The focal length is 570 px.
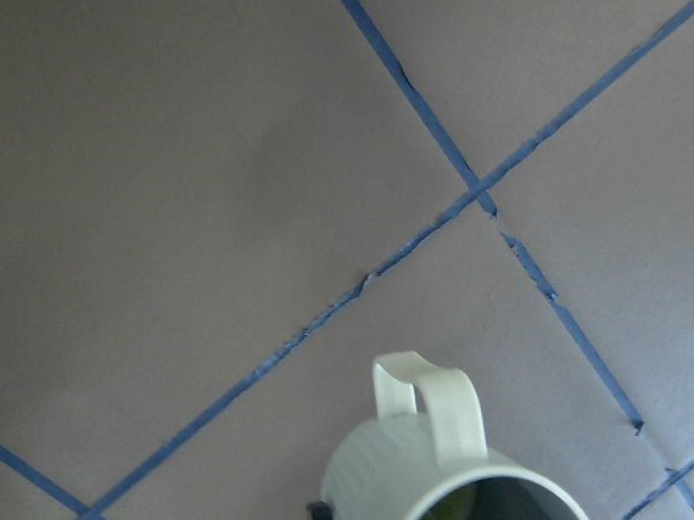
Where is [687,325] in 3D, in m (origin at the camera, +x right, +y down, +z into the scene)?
(0.318, 0.061, 0.523)

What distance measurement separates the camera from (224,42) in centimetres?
37.0

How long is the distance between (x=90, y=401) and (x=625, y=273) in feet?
1.467

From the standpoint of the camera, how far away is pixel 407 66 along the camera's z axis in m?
0.399

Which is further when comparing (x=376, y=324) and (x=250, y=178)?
(x=376, y=324)

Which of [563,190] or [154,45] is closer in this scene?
[154,45]

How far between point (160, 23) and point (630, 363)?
48.2 centimetres

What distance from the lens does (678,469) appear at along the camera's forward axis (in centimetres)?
57.3

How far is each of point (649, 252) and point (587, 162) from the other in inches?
4.27

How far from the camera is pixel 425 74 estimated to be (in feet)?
1.324

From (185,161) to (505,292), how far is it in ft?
0.898

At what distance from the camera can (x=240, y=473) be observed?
1.524 ft

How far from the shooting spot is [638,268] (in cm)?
49.4

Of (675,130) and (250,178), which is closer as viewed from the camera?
(250,178)

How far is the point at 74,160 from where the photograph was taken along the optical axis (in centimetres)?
37.1

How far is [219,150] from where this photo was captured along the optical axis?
38.9 centimetres

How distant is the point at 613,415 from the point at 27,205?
52.3 cm

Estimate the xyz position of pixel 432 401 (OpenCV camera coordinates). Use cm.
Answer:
(3.2, 5.2, 20.9)

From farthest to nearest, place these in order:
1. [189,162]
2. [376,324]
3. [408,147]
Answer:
[376,324] > [408,147] > [189,162]

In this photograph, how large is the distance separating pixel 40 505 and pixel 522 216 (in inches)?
17.17

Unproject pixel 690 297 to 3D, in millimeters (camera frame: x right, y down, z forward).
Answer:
(316, 35, 515)

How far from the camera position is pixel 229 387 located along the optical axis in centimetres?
44.1

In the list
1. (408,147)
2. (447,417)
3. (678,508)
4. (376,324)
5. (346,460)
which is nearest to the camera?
(447,417)
